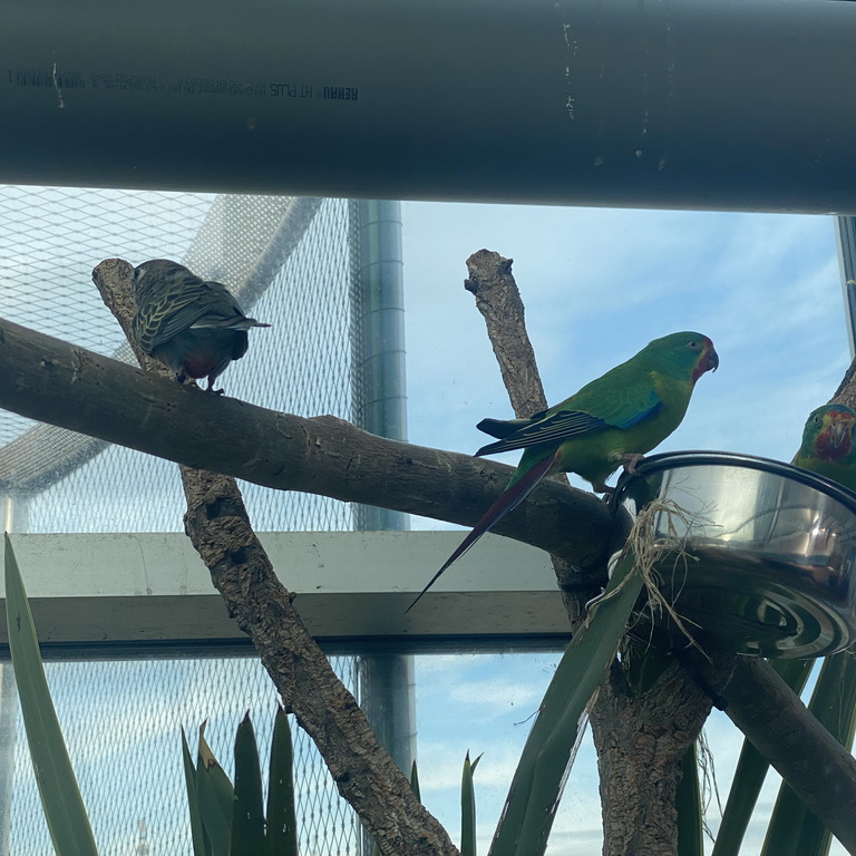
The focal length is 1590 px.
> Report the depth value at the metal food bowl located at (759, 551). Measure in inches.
31.5 inches
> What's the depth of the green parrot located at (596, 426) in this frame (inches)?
40.3 inches
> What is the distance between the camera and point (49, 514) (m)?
1.382 meters
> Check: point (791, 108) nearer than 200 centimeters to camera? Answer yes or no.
Yes
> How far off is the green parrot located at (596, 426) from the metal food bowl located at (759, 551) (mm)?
244 millimeters
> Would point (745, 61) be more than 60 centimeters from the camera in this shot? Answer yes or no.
Yes
